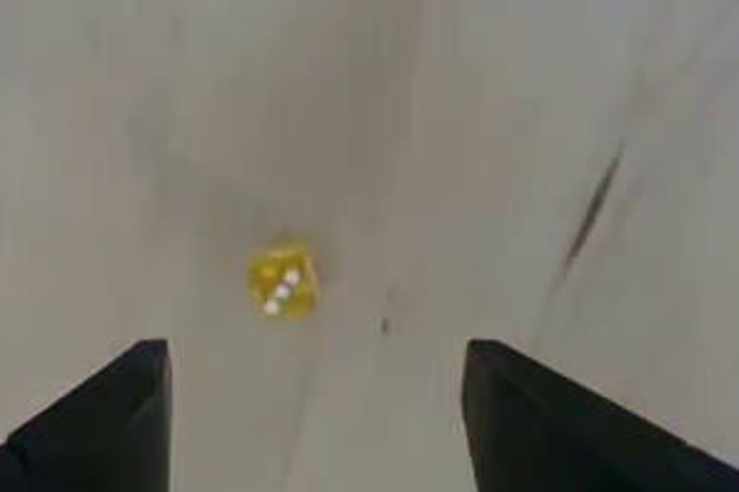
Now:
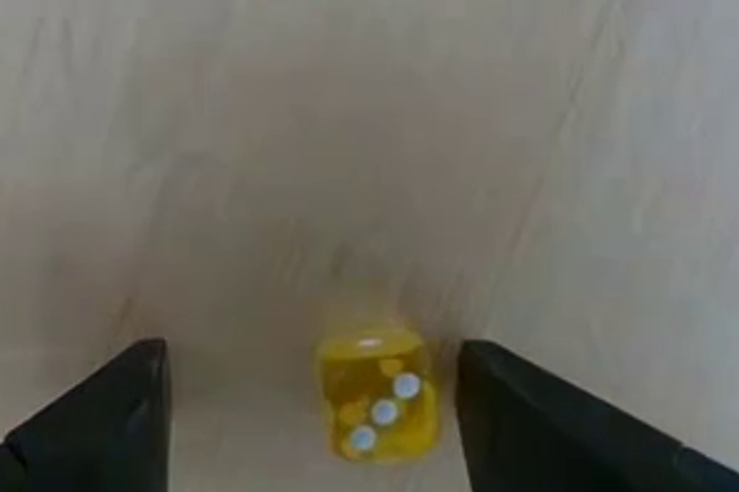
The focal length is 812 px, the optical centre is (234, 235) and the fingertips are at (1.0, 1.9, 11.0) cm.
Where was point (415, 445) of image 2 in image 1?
[303, 311]
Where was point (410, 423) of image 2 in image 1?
[298, 298]
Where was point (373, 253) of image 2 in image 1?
[280, 210]
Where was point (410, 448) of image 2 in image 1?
[301, 313]
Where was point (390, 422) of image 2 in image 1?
[286, 297]
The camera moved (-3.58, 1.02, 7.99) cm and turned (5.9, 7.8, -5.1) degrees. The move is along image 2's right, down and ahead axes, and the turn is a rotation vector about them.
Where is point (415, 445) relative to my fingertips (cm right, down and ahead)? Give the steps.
In image 1: (303, 311)
Lens distortion: small
With the camera's turn undone = (303, 311) rotated by (-5.9, -7.8, 5.1) degrees = (182, 397)
Parallax in x = 182 - 415 = -233 px
Pixels from centre = 182 - 234 = -52 px
Depth = (focal length × move right - pixels from centre × move ahead) / parallax = (812 × (-3.58) - (-52) × 7.99) / (-233) = (-2906.96 - (-415.48)) / (-233) = -2491.48 / (-233) = 10.7 cm
Right of the camera = (x - centre x) × depth / focal length = (415 - 234) × 10.7 / 812 = 2.4 cm
Down from the camera = (y - centre y) × depth / focal length = (445 - 235) × 10.7 / 812 = 2.8 cm
Offset = (right, down, depth) - fingertips = (2.4, 2.8, 10.7) - (1.0, 1.9, 11.0) = (1.4, 0.9, -0.3) cm
Between the fingers? yes
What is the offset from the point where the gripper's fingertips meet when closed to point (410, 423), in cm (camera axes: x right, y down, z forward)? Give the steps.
In image 1: (298, 298)
Lens distortion: small
With the camera's turn undone = (298, 298) rotated by (-5.9, -7.8, 5.1) degrees = (178, 384)
Parallax in x = 178 - 410 = -232 px
Pixels from centre = 178 - 234 = -56 px
Depth = (focal length × move right - pixels from centre × move ahead) / parallax = (812 × (-3.58) - (-56) × 7.99) / (-232) = (-2906.96 - (-447.44)) / (-232) = -2459.52 / (-232) = 10.6 cm
Right of the camera = (x - centre x) × depth / focal length = (410 - 234) × 10.6 / 812 = 2.3 cm
Down from the camera = (y - centre y) × depth / focal length = (423 - 235) × 10.6 / 812 = 2.5 cm
Offset = (right, down, depth) - fingertips = (2.3, 2.5, 10.6) - (1.0, 1.9, 11.0) = (1.3, 0.6, -0.4) cm
Between the fingers? yes
